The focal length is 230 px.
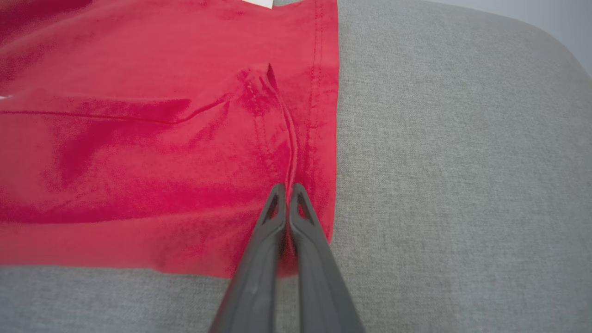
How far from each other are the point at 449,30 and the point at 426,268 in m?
0.224

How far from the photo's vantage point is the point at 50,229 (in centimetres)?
10.1

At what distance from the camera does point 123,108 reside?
0.417 feet

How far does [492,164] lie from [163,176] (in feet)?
0.649

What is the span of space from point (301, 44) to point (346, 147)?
89mm

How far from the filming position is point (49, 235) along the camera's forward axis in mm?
99

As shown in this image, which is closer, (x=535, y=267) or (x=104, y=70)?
(x=535, y=267)

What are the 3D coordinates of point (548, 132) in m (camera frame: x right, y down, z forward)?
(0.198, -0.026, 0.167)

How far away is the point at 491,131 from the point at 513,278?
97 mm

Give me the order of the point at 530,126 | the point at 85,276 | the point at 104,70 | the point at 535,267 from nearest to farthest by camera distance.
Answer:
1. the point at 85,276
2. the point at 535,267
3. the point at 104,70
4. the point at 530,126

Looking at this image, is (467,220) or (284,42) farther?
(284,42)

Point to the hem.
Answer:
(287, 189)

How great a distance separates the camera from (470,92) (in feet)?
0.562

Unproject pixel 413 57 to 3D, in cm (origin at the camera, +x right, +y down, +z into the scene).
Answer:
(9.7, -8.8, 18.2)

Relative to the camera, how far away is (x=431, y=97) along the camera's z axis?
163 mm

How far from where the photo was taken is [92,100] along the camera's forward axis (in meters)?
0.127

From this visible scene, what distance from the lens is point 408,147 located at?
0.461 feet

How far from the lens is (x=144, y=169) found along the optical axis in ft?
0.381
